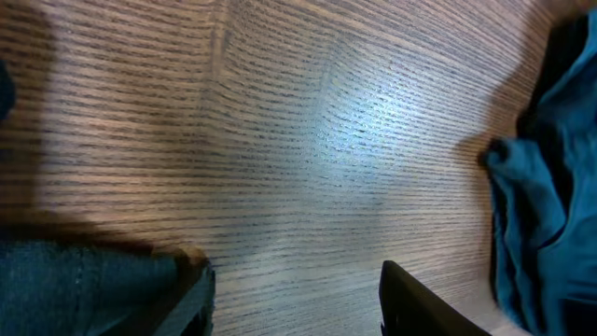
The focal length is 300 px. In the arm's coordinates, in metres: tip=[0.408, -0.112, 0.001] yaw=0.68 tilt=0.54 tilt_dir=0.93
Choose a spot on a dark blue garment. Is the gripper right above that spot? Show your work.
Dark blue garment: pixel (542, 163)
Going straight down, the gripper lands at: (272, 248)
Offset right in the picture ≈ 0.167 m
Offset up in the picture ≈ 0.011 m
Picture right, in the arm's axes = (cos(yaw), sin(yaw)) = (cos(0.68), sin(0.68)) = (0.778, 0.629)
Picture up, in the arm's axes = (-sin(yaw), cos(yaw)) = (-0.629, 0.778)
Move = offset right × picture right + offset up × picture up = 0.167 × (0.778, 0.629) + 0.011 × (-0.629, 0.778) = (0.123, 0.114) m
New position = tip + move = (0.408, -0.112) + (0.123, 0.114) = (0.531, 0.002) m
Distance to move = √(0.123² + 0.114²) = 0.168 m
Lined up (within 0.02 m)? 0.168 ≥ 0.02, so no
